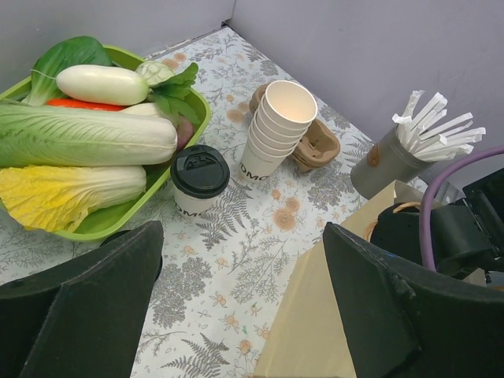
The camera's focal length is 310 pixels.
**The black lid at (200, 169) and the brown paper bag at (305, 307): distance?**
about 24.5cm

**Looking at the black lid at (200, 169), how wide is it?**
about 8.7cm

**Estimate the camera's range to the brown paper bag.**
about 41.7cm

**Tell me how far into the scene the black lid at (200, 169) sits, measured from the camera.**
about 46.3cm

